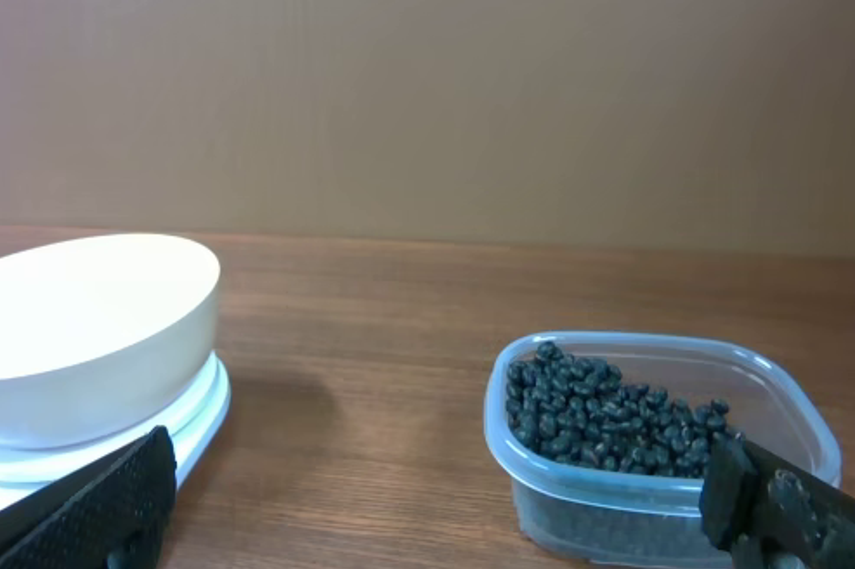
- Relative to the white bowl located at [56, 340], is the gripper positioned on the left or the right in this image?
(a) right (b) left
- (a)
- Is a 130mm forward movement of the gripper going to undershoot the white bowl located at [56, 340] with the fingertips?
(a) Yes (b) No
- (a)
